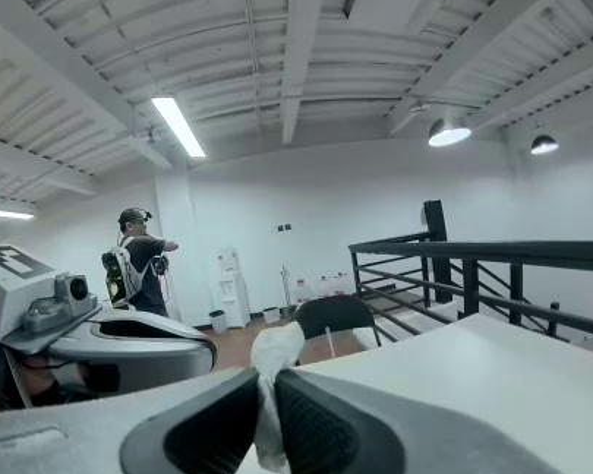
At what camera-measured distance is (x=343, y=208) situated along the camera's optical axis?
11.391 feet

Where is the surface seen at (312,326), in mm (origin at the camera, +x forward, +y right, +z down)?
(1071, 88, 456)

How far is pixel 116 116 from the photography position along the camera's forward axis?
1.58 meters

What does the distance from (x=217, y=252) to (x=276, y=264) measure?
2.987ft

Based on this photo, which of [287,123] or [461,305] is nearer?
[461,305]

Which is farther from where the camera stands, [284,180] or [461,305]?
[284,180]

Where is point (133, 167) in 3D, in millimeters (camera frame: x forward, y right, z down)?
(2970, -2597, -1193)

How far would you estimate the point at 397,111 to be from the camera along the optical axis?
319.4 cm

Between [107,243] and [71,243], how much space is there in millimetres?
838

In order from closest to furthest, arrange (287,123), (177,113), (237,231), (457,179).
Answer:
(177,113) < (287,123) < (237,231) < (457,179)

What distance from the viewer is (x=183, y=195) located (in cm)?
303.4

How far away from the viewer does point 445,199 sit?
3697 mm

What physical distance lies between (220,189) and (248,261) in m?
1.19

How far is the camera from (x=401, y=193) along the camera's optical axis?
3.60 m

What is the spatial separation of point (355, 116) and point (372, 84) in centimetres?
81.7

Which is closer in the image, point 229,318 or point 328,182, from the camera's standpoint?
point 229,318

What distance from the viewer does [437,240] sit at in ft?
7.67

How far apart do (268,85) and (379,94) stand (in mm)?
1564

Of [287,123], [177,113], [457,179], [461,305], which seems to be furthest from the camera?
[457,179]

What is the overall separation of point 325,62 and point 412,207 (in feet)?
8.51

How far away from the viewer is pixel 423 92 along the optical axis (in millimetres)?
2554

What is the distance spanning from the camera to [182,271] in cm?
298.5

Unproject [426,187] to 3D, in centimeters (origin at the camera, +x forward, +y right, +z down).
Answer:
(366.1, 229.6, -88.0)
